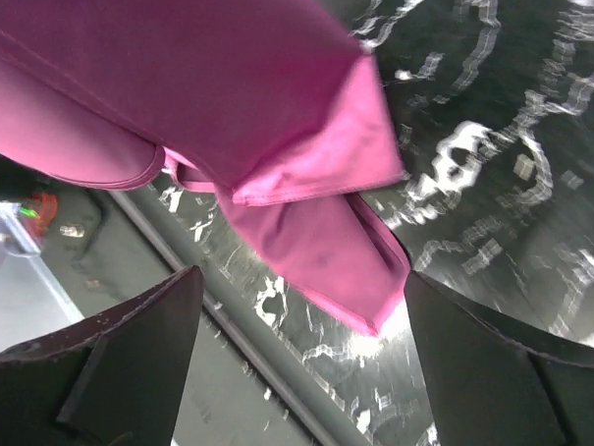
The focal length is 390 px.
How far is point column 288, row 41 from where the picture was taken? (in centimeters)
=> about 16.5 centimeters
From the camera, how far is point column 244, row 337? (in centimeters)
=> about 31.4 centimeters
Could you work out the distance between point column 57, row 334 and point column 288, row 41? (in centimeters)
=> about 13.8 centimeters
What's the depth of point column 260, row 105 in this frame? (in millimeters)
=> about 187 millimeters
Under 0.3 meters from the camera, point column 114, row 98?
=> yes
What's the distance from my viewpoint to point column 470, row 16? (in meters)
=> about 0.222 meters
